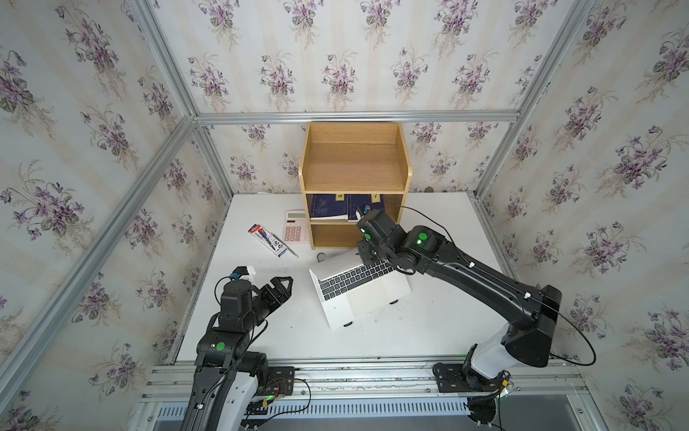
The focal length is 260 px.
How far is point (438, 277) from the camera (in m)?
0.49
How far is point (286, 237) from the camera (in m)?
1.05
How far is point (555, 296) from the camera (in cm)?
43.1
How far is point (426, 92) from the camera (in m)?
0.94
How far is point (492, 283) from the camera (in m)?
0.44
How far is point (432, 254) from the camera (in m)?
0.48
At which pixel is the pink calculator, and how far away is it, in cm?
(296, 231), 106.7 cm
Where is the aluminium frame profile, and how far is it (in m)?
(194, 120), 0.941 m
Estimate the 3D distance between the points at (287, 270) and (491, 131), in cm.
96.8
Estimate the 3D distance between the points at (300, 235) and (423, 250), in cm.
66.5
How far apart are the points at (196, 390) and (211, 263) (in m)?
0.61
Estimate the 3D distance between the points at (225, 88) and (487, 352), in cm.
108.9
